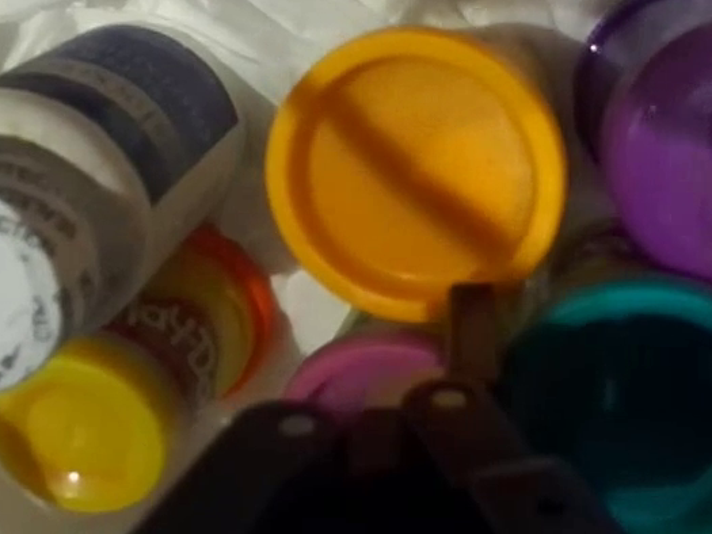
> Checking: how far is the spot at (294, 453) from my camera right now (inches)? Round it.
4
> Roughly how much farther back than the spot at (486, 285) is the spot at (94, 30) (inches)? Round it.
2
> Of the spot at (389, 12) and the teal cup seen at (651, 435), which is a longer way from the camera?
spot at (389, 12)
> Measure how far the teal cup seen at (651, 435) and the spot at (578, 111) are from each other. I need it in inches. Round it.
3
